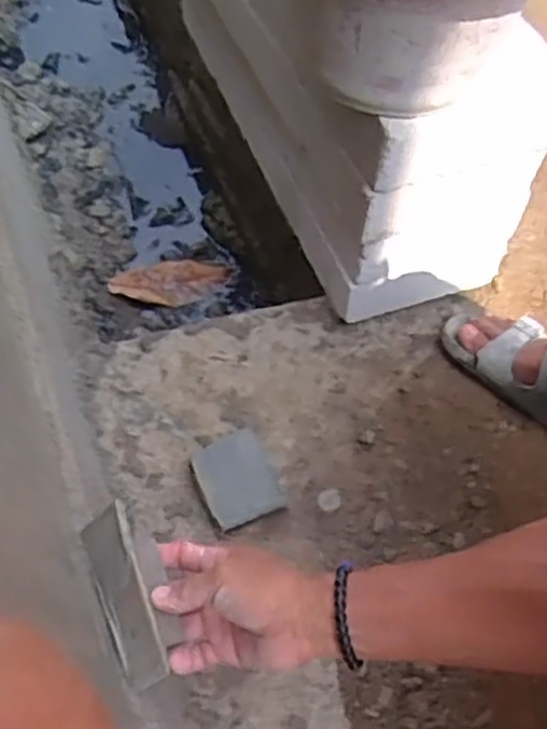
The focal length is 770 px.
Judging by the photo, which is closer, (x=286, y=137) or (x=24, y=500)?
(x=24, y=500)

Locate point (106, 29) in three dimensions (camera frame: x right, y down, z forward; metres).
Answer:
(-0.337, -0.675, 1.564)

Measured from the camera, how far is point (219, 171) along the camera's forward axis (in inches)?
52.62

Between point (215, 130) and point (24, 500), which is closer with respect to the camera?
point (24, 500)

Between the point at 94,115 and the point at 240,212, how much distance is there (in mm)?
415

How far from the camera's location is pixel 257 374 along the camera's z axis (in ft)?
2.676

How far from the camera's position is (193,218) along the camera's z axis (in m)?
1.401

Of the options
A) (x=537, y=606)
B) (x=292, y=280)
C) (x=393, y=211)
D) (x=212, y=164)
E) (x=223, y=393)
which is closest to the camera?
(x=537, y=606)

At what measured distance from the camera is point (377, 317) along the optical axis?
2.809ft

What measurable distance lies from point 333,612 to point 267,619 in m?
0.042

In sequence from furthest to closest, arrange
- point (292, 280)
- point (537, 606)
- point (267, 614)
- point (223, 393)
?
point (292, 280) > point (223, 393) > point (267, 614) > point (537, 606)

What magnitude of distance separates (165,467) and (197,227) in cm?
72.9

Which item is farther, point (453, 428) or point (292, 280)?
point (292, 280)

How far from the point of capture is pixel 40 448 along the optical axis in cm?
56.5

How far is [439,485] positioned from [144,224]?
0.831m

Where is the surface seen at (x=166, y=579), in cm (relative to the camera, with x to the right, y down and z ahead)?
(-7.5, 15.1, 54.9)

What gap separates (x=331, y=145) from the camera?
0.694 metres

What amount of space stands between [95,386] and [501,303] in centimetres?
50.2

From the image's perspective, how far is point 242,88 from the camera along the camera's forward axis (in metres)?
0.925

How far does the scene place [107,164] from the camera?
1.440 metres

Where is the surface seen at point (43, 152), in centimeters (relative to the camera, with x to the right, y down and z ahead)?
(-42.2, -39.0, 143.3)

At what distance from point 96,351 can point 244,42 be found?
38.3 cm

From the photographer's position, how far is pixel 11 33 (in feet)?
5.118
